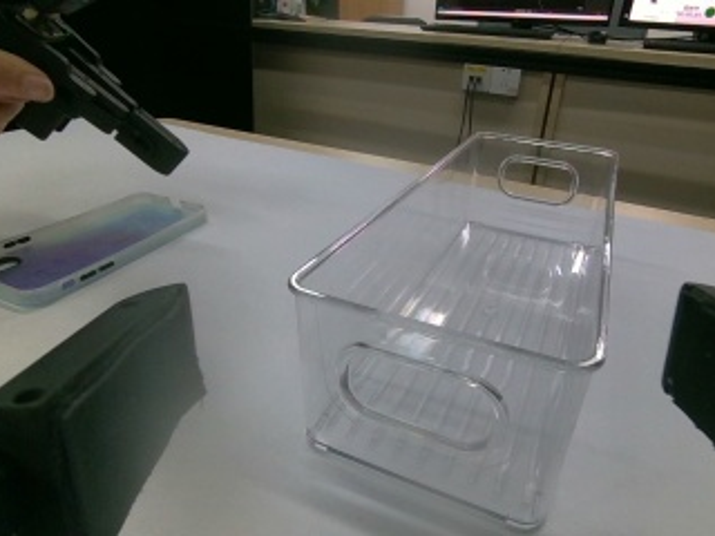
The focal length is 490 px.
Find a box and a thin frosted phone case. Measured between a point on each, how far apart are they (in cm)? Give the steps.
Box: pixel (450, 298), depth ≈ 29.0 cm
Thin frosted phone case: pixel (30, 269), depth ≈ 29.6 cm
Gap across the image ≈ 25.8 cm
Depth gap = 29.6 − 29.0 = 0.6 cm
Straight-line distance = √(gap across the image² + depth gap²) = √(25.8² + 0.6²) = 25.8 cm
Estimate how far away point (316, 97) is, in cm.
169.1
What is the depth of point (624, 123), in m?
1.376
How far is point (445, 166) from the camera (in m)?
0.291
